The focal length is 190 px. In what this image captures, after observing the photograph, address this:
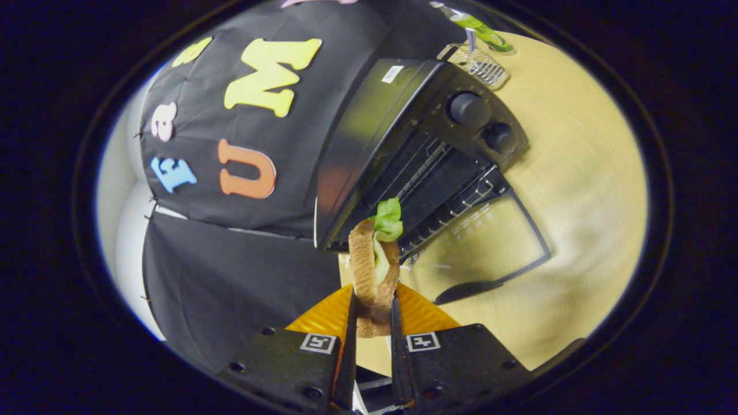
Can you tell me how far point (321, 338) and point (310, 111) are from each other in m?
0.652

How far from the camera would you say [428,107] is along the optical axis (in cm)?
12.7

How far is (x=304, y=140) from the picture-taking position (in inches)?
22.90

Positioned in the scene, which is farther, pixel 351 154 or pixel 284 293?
pixel 284 293

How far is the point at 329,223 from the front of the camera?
10.29 inches

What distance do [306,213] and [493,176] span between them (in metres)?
0.803

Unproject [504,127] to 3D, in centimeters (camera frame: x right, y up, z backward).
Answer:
(13.5, 9.8, -13.6)

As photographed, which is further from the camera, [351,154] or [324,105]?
[324,105]

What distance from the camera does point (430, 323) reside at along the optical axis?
0.078 meters

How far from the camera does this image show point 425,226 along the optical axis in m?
0.301

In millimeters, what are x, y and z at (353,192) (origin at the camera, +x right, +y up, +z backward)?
(-24, 23, -207)

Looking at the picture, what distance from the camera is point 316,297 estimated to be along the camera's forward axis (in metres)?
0.872

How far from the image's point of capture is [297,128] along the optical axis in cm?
54.2

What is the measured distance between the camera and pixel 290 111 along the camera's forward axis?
1.612ft

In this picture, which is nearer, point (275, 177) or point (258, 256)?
point (275, 177)

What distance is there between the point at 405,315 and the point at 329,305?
0.048 meters

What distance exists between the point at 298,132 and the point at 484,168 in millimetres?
591

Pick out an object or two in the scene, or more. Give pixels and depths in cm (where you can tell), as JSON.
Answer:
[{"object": "orange ridged plate", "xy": [421, 314], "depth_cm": 8.9}, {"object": "green-labelled bottle", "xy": [479, 29]}, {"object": "sandwich", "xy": [372, 265], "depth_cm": 11.5}, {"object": "wooden table", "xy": [577, 173]}, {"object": "black toaster oven", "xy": [403, 143]}, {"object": "metal wire holder", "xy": [481, 64]}]
